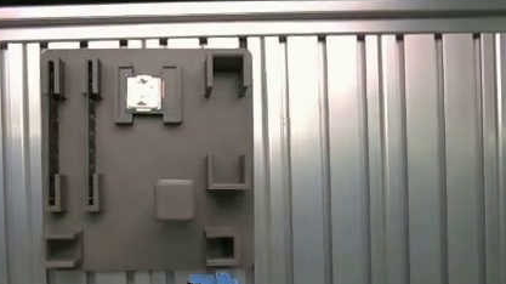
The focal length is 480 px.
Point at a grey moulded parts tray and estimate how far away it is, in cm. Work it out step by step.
Position in the image: (149, 128)
Endpoints: (146, 50), (149, 269)
Span in the image = √((149 − 146)² + (269 − 50)²) = 219 px
Real span ≈ 21.6 cm
Depth = focal length × real span / span in the image = 480 × 21.6 / 219 = 47.3 cm
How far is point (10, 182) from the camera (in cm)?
47.9
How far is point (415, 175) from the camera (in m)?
0.49
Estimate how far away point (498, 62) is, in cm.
48.7
